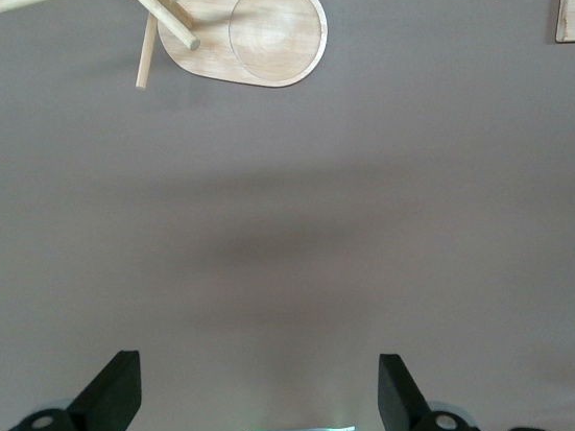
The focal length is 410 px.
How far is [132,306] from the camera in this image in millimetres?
632

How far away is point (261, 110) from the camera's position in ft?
1.808

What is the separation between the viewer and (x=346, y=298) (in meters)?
0.641

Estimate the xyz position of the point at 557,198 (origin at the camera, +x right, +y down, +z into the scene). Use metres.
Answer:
(0.406, -0.025, 0.602)

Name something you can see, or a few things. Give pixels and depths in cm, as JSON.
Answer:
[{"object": "rack", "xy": [253, 30], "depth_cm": 51.6}]

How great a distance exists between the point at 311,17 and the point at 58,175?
0.410m

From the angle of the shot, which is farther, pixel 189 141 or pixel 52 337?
pixel 52 337

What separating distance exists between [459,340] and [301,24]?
21.59 inches

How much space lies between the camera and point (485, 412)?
71.4 centimetres

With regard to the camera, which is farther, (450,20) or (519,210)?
(519,210)

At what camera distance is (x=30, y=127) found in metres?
0.547

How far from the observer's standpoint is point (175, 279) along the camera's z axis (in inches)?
24.45

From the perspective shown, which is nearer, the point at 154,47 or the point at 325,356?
the point at 154,47

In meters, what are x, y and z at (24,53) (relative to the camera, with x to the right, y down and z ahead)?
(-0.344, -0.211, 0.519)

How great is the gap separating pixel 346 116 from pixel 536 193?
31.1cm

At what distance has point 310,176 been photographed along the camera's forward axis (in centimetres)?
58.1

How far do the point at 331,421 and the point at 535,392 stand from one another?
0.360 meters

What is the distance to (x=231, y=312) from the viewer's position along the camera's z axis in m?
0.642
